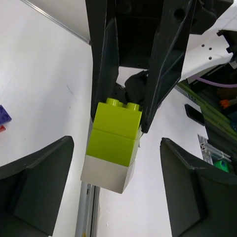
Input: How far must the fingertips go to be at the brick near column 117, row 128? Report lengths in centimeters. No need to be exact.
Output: 2
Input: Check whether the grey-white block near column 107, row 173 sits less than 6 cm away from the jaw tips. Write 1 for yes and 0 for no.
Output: 1
